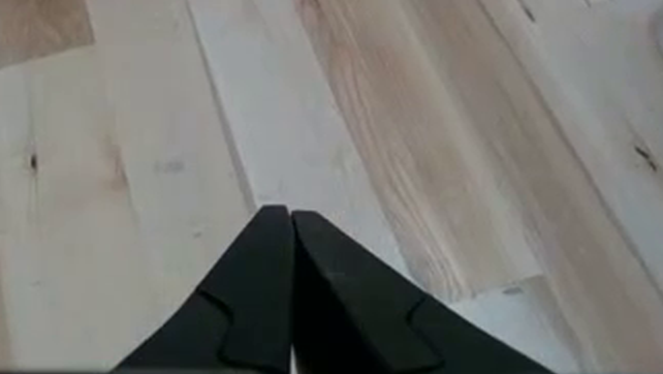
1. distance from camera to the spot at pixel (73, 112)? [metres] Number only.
0.258
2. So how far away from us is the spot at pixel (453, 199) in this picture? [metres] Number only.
0.258
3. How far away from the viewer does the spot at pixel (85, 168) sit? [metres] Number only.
0.248
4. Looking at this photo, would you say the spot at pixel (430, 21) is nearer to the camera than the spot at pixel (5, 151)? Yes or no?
No.
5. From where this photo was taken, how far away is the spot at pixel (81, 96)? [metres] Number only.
0.261
